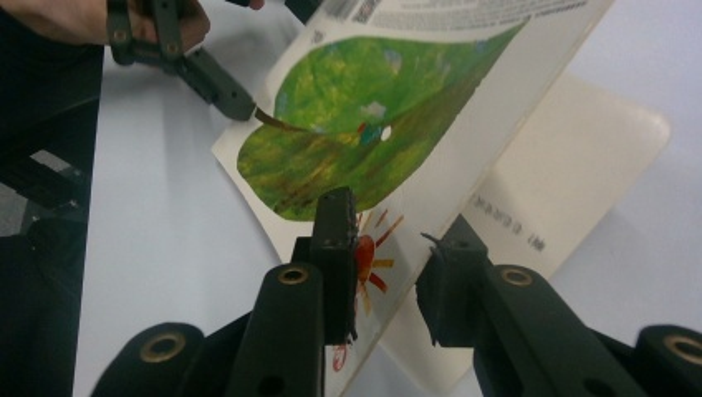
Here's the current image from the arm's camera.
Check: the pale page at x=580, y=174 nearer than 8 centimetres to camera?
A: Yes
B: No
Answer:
B
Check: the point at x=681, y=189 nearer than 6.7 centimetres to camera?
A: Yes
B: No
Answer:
B
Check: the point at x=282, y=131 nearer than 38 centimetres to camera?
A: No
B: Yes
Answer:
B
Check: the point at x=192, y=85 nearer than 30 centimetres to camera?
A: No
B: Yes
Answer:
B
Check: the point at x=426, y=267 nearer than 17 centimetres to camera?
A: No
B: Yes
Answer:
B
